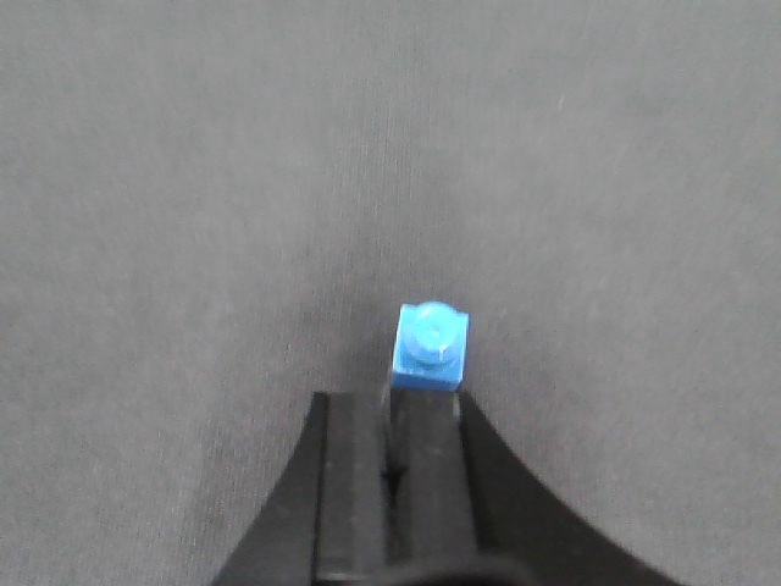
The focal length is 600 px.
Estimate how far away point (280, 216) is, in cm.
33.9
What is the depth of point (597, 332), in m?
0.316
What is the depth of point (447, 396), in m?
0.109
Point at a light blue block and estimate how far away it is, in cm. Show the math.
Location: (430, 350)
Opposite edges: (395, 342), (465, 349)
Size in pixels = sqrt((465 - 395)^2 + (349 - 342)^2) = 70 px
Real size: about 3.0 cm
Depth = focal length * real size / size in pixels = 600 * 3.0 / 70 = 25.7 cm
